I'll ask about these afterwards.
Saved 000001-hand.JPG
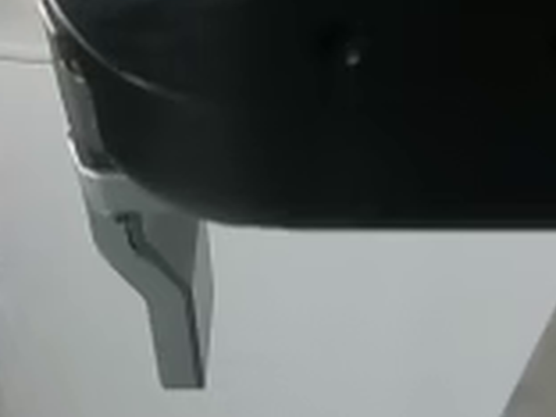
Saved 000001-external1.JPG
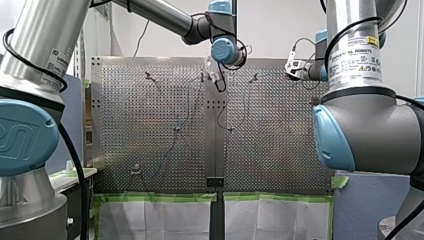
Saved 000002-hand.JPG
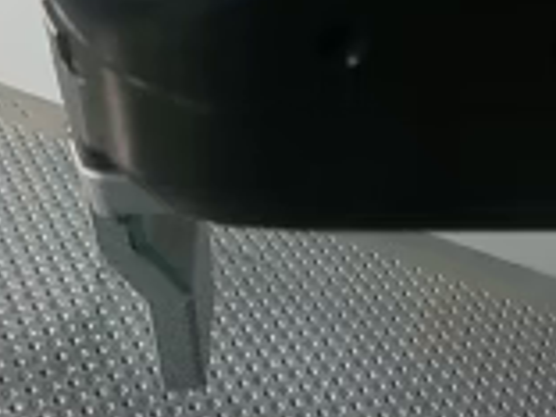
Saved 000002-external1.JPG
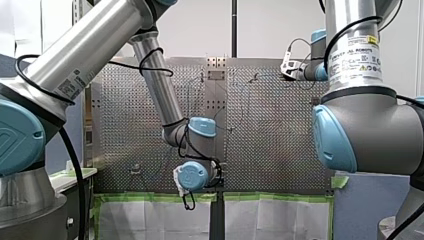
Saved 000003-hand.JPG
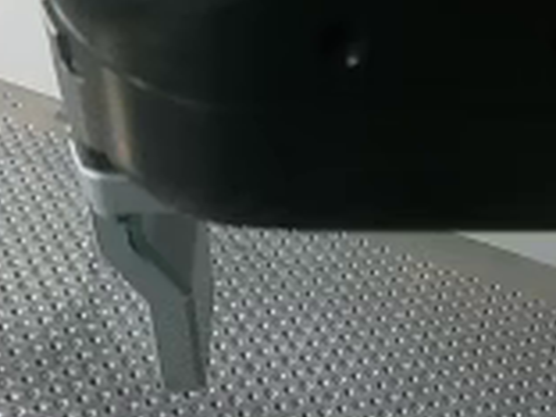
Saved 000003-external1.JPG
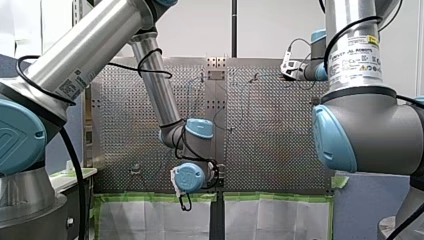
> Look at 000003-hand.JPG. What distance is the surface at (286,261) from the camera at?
About 2.9 feet from the camera.
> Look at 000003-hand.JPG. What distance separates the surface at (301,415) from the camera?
Roughly 2.4 feet from the viewpoint.
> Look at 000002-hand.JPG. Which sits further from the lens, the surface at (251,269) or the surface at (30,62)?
The surface at (30,62), it's more distant.
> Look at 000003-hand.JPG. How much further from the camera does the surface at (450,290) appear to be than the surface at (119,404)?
About 0.6 feet.
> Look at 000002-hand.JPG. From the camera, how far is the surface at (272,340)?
It's about 2.6 feet away.
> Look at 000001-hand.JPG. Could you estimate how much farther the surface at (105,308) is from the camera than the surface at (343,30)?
The surface at (105,308) is 5.1 feet farther back.
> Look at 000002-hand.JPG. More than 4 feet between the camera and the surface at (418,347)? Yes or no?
No
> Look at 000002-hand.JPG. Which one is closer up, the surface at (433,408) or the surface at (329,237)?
That would be the surface at (433,408).
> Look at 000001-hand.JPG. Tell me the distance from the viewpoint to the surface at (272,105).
0.3 feet or so.
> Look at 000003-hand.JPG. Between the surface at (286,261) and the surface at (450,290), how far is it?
Looks like 0.5 feet.
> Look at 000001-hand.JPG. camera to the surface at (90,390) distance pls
Close to 5.6 feet.
